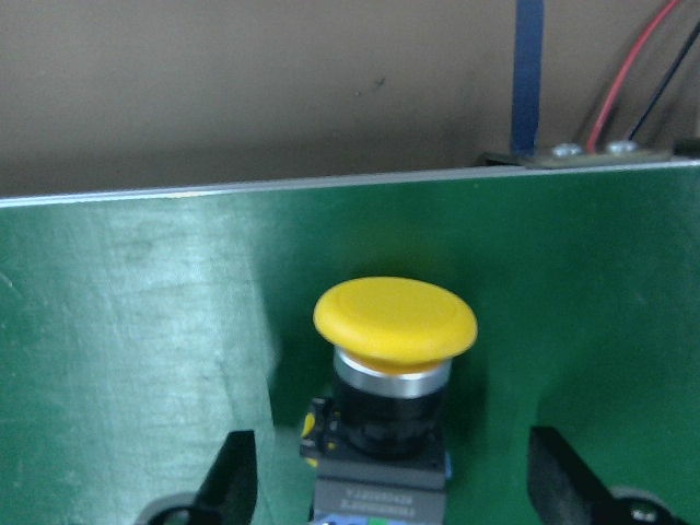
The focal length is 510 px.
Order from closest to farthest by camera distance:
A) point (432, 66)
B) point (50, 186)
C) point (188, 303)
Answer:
point (188, 303), point (432, 66), point (50, 186)

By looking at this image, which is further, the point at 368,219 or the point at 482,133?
the point at 482,133

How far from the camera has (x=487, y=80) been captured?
0.639 feet

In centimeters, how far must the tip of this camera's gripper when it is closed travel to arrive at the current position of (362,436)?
3.3

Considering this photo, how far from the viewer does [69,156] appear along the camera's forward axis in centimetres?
21.3

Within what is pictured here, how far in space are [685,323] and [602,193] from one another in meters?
0.045

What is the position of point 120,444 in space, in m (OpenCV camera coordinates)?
(-0.075, 0.059, 0.165)

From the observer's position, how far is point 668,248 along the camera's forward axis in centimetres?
13.6

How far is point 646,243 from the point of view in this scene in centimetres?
13.6

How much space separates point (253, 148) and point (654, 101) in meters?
0.154

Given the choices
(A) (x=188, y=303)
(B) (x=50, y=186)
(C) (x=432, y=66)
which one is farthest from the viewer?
(B) (x=50, y=186)

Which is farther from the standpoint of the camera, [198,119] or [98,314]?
[198,119]

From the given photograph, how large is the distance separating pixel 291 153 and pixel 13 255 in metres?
0.103

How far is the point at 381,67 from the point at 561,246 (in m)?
0.103

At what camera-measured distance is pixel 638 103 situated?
0.632 feet

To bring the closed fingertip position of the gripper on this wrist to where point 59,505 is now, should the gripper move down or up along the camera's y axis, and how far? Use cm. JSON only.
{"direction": "down", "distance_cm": 2.5}

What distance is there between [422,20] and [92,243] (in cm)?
14.0

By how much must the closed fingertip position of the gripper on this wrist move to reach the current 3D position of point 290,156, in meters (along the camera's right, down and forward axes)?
(-0.037, -0.101, 0.047)

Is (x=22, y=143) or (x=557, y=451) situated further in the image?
(x=22, y=143)

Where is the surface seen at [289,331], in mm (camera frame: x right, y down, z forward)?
(-19, 21, 151)

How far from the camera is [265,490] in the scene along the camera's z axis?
165 millimetres

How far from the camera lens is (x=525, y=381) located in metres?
0.149

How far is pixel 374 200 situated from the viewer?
13.9 centimetres

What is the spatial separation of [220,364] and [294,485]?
47 mm

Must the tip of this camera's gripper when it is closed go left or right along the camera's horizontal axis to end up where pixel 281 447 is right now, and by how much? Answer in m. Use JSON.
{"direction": "left", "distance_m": 0.034}

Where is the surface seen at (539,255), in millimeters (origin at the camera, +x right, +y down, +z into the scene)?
(51, -2, 140)

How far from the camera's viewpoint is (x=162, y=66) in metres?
0.202
